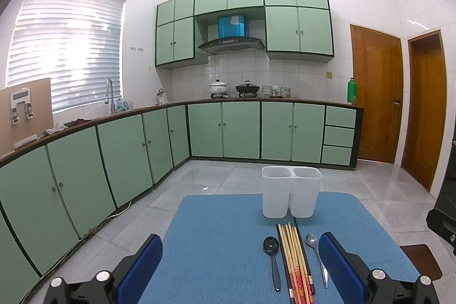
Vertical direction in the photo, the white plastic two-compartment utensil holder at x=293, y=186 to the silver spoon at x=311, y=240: down.
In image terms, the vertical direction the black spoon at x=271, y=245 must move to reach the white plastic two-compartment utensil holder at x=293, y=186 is up.
